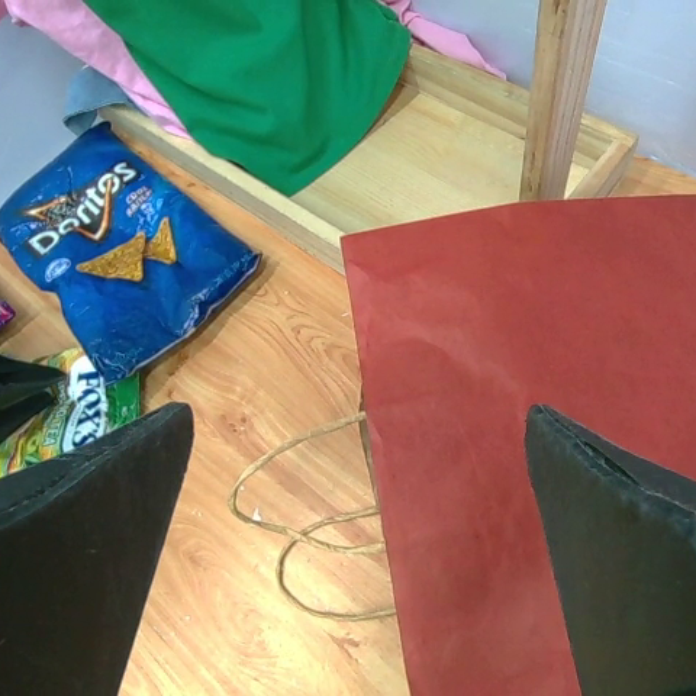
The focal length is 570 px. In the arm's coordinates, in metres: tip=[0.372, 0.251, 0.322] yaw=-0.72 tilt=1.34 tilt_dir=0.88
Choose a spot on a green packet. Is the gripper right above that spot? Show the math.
Green packet: pixel (89, 409)
Where the gripper would land: (409, 521)
Error right in the picture ~ -0.285 m
Error up in the picture ~ 0.120 m
Picture right, in the arm's axes = (cos(yaw), sin(yaw)) = (cos(-0.72), sin(-0.72)) = (0.752, -0.659)
Picture up, in the arm's axes = (-sin(yaw), cos(yaw)) = (0.659, 0.752)
Move = error right * picture right + error up * picture up = -0.285 * (0.752, -0.659) + 0.120 * (0.659, 0.752) = (-0.135, 0.278) m
Goal = tip + move = (0.372, 0.251) + (-0.135, 0.278) = (0.237, 0.529) m
Length of the move = sqrt((-0.135)**2 + 0.278**2) = 0.309 m
Lined up (within 0.02 m)? 0.309 >= 0.02, so no
